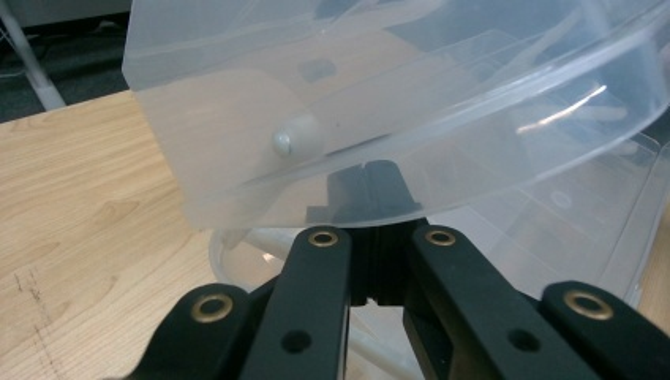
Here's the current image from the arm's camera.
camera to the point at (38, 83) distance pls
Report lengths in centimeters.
Maybe 132.4 centimeters.
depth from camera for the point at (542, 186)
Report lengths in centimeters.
The depth is 41.7 centimeters.
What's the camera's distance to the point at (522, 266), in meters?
That's 0.332 meters.
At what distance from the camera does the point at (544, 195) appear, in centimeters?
40.7 centimeters, roughly.
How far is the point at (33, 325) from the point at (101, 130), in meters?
Looks like 0.213 meters.
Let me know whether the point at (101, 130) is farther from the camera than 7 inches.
yes
